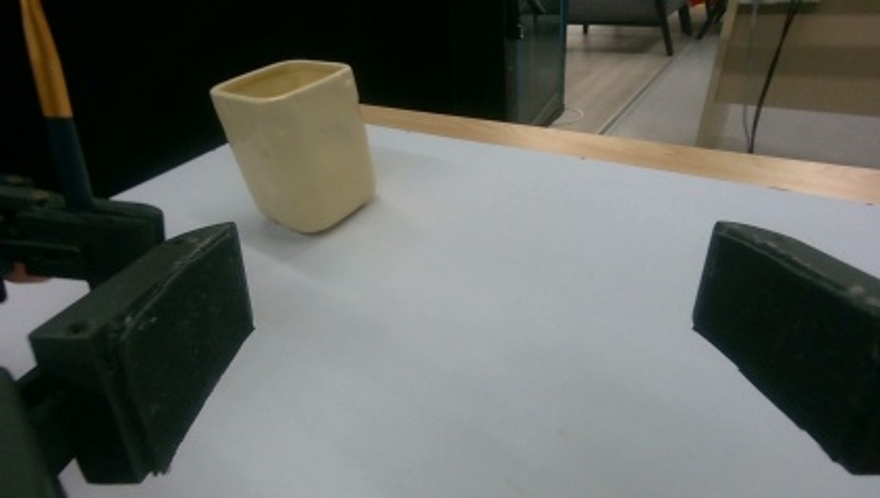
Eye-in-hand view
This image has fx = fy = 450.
Please work out how wide the cup is.
A: 21cm B: 10cm
B
Now find how far the pen seen at (48, 94) is from the cup seen at (295, 142).
A: 59cm B: 16cm C: 112cm D: 31cm
B
